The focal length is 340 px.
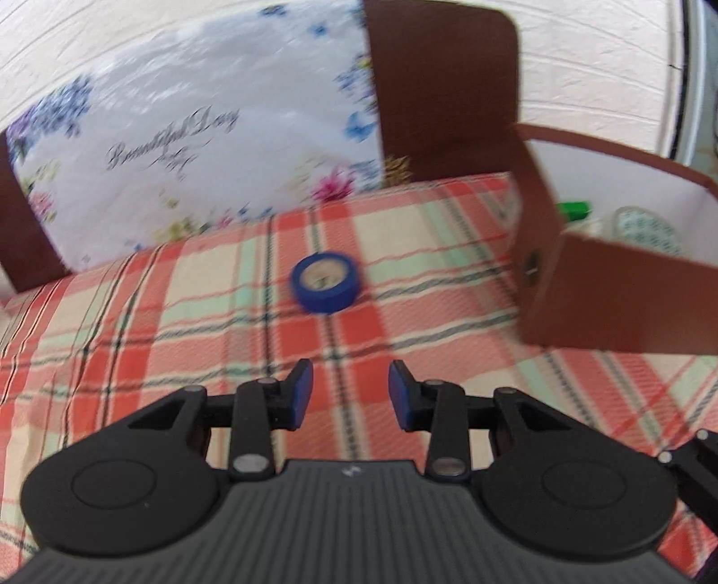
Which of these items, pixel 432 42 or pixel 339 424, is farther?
pixel 432 42

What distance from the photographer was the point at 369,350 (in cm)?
22.6

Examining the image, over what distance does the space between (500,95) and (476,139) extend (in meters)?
0.069

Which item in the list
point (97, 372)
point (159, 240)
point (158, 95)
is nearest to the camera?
point (97, 372)

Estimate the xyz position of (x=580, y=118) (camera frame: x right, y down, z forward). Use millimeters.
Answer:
(376, -277, 396)

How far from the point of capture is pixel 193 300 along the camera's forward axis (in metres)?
0.279

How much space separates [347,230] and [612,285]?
0.791ft

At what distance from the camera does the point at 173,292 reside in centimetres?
29.0

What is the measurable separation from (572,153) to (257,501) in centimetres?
34.6

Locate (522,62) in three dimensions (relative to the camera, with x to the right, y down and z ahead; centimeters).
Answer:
(23.4, -30.6, 33.1)

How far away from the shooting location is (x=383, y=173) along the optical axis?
0.388 m

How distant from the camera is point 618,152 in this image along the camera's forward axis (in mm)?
227

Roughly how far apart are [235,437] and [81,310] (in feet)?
1.169

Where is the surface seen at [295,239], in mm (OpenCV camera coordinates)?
(-53, -49, 328)

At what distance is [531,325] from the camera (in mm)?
199

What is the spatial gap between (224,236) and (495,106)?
1.202 feet

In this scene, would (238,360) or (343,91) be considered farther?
(343,91)

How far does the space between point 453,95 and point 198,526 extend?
426 mm

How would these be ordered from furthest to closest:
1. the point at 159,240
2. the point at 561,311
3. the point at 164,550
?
1. the point at 159,240
2. the point at 561,311
3. the point at 164,550

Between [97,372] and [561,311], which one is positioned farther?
[97,372]

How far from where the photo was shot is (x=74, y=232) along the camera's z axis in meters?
0.331

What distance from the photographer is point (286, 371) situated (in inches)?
8.64

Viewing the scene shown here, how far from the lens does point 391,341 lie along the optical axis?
0.231 metres
